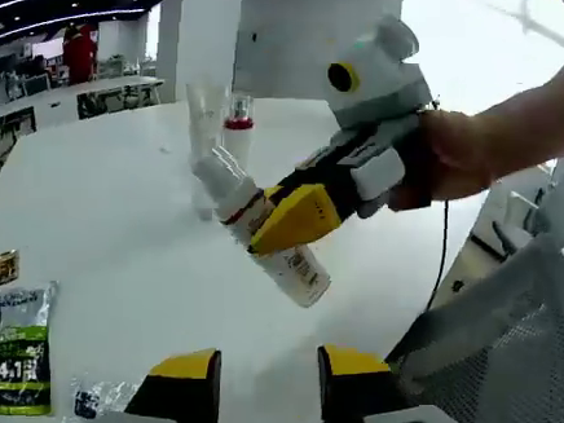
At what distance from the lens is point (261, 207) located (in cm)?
13.9

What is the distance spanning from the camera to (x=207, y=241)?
1.136ft

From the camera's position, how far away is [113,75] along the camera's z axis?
3.284m

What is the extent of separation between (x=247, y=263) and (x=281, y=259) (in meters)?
0.187

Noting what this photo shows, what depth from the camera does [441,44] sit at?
1.829 meters

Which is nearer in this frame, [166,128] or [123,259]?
[123,259]

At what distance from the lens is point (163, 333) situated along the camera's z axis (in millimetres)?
220

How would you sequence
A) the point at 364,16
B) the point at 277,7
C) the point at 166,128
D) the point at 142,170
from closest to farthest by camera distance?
the point at 142,170 < the point at 166,128 < the point at 364,16 < the point at 277,7

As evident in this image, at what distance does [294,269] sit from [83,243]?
1.005 ft

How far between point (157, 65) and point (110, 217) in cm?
307.3

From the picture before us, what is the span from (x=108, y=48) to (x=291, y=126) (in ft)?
19.055

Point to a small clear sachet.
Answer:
[91, 396]

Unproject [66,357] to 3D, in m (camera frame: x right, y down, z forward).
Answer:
(-0.194, 0.131, 0.163)

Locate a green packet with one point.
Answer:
(13, 344)

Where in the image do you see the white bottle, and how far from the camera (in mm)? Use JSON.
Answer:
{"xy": [298, 272], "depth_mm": 150}

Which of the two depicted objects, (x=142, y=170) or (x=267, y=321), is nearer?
(x=267, y=321)

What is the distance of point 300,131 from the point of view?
0.901 metres

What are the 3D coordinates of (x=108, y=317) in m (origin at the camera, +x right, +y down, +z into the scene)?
(-0.171, 0.103, 0.215)

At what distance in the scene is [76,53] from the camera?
249.4cm

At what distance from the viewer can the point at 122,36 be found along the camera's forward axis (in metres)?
4.227
